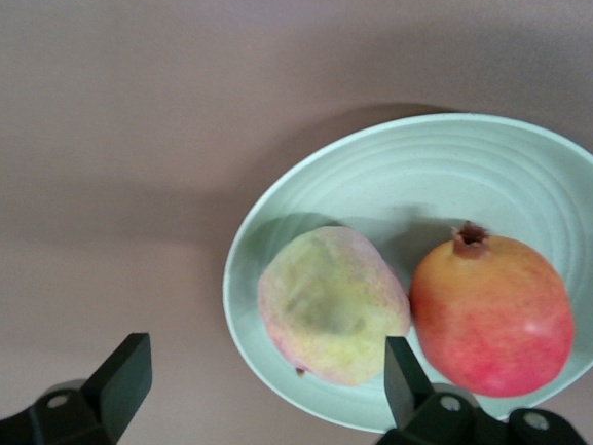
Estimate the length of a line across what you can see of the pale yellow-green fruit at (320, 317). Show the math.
Actual span ≈ 6.8 cm
Edges: (278, 349), (389, 267)
Apparent span = √((389 − 278)² + (349 − 267)²) = 138 px
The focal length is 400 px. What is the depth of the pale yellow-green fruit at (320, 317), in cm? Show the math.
Distance = focal length × actual span / apparent span = 400 × 6.8 / 138 = 19.7 cm
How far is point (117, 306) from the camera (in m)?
0.266
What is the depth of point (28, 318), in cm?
27.5
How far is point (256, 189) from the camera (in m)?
0.223
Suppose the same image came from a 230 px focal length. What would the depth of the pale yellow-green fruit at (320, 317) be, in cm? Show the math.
Distance = focal length × actual span / apparent span = 230 × 6.8 / 138 = 11.3 cm
